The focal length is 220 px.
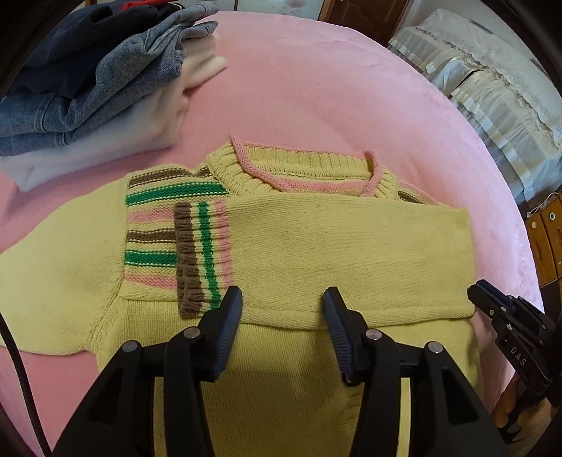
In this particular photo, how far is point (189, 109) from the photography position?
0.609ft

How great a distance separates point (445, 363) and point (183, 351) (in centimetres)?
9.6

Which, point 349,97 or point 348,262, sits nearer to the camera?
point 348,262

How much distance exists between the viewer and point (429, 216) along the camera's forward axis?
0.538 ft

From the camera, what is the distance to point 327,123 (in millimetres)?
207

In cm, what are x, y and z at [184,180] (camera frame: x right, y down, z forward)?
(-6.1, -3.7, 12.5)

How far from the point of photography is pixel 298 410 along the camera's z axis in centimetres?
9.1

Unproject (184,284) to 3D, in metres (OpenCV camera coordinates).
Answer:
(-0.051, 0.024, 0.105)

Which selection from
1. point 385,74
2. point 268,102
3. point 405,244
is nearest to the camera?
point 405,244

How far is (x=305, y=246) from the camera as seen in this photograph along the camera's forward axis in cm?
12.8

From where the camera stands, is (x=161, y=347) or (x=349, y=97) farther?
(x=349, y=97)

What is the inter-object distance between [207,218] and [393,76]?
55.8 centimetres

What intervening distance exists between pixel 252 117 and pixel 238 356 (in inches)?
8.06

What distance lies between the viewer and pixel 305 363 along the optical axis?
0.336 feet

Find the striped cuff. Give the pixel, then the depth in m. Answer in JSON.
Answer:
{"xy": [200, 256], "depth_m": 0.111}

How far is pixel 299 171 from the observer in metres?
0.157

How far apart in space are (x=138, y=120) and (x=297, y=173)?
0.429ft

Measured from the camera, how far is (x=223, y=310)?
91 mm
